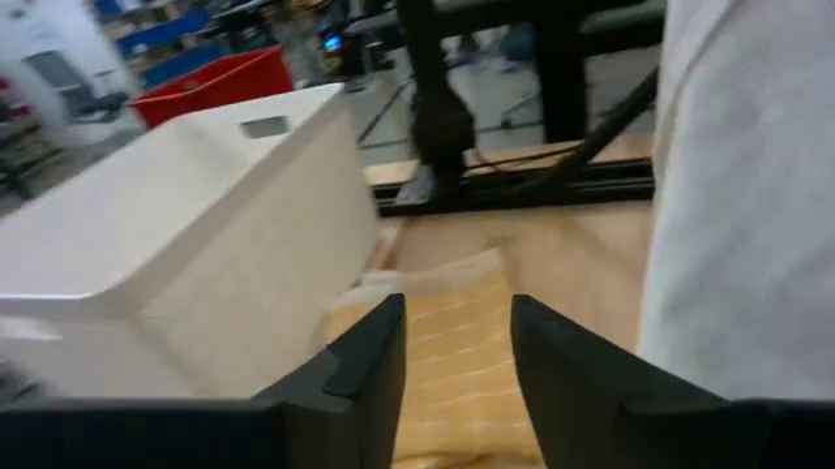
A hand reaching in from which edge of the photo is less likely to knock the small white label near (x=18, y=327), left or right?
right
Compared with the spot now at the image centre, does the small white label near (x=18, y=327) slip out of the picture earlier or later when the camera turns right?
earlier
